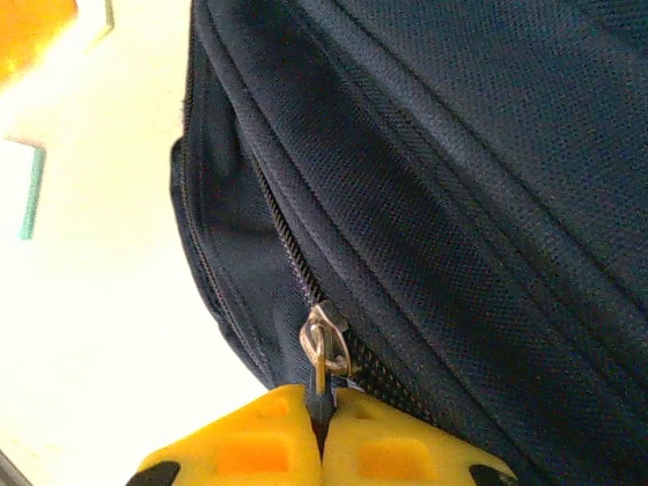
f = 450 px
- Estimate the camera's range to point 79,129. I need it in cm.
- Measured from the camera, point 79,129 is 34.0 cm away.
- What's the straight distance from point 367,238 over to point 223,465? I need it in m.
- Measured in 3D, the distance from point 367,238 to point 223,465 is 0.043 m.
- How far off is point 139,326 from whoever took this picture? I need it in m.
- Seen from the camera, point 139,326 lies at a depth of 0.297 m.
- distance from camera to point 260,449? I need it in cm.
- From the lens, point 260,449 is about 7.1 cm away.
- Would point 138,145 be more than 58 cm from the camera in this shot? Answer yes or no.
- No.
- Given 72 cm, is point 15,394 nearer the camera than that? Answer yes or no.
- Yes.
